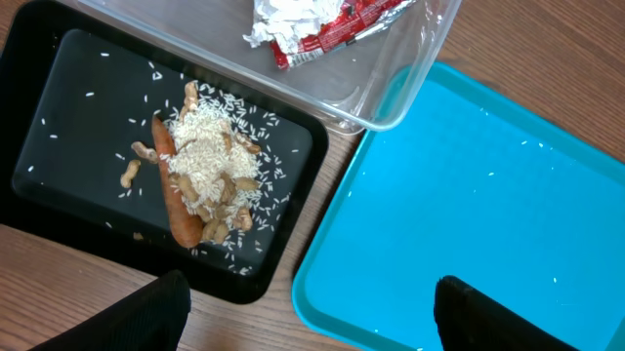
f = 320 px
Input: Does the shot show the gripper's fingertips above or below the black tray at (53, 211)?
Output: In the shot, the gripper's fingertips are below the black tray at (53, 211).
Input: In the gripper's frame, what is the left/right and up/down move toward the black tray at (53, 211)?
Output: Move the gripper 0.249 m to the left and 0.090 m down.
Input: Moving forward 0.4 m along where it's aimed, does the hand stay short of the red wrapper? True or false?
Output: False
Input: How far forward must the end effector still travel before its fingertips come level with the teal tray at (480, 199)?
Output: 0.231 m from the fingertips.
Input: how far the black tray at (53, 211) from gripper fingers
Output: Distance is 0.322 m.
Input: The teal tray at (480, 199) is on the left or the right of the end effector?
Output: The teal tray at (480, 199)? right.
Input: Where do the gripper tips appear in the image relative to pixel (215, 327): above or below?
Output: In the image, the gripper tips are above pixel (215, 327).
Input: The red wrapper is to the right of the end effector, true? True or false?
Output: True
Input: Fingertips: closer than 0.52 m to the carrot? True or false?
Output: True
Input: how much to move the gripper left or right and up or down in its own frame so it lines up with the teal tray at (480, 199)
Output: The in-plane displacement from the gripper axis to the teal tray at (480, 199) amounts to 0.185 m to the right and 0.103 m down.
